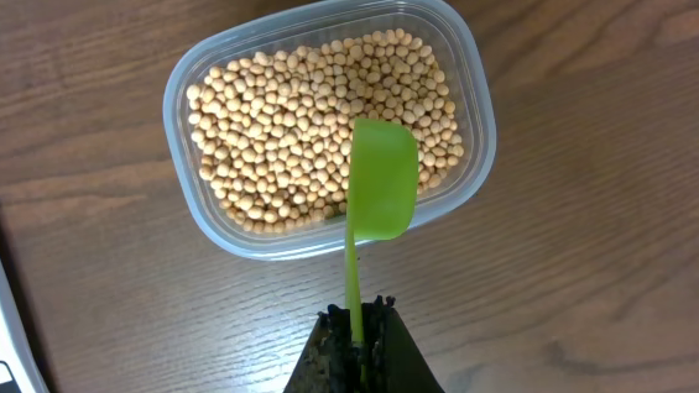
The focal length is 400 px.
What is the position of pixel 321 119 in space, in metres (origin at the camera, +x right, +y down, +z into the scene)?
(-0.016, -0.042, 0.220)

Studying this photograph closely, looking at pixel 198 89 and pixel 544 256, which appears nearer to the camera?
pixel 198 89

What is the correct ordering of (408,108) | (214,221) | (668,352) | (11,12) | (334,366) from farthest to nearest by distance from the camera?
(668,352) > (11,12) > (408,108) > (214,221) > (334,366)

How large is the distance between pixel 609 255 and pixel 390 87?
20.0 cm

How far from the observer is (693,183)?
11.12 inches

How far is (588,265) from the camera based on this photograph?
0.283 meters

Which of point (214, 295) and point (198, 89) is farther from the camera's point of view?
point (214, 295)

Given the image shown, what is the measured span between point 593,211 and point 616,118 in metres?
0.067

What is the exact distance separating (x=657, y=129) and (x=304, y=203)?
0.824 ft

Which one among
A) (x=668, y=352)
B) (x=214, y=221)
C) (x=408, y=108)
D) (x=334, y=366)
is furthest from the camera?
(x=668, y=352)

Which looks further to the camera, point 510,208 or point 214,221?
point 510,208

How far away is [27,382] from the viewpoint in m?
0.254

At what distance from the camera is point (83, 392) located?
27.5 cm

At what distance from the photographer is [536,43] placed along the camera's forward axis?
10.74 inches

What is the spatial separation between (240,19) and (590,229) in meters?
0.280

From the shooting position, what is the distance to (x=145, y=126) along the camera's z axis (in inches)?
10.48

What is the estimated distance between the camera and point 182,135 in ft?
0.649

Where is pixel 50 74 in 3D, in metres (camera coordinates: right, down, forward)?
(-0.198, -0.080, 0.262)

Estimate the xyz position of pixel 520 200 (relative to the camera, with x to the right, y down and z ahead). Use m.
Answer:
(0.118, 0.003, 0.279)

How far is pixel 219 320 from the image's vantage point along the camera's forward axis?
0.276 meters

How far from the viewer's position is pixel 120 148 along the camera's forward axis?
0.873ft

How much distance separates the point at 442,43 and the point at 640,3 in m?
0.170

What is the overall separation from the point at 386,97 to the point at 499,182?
0.109 m
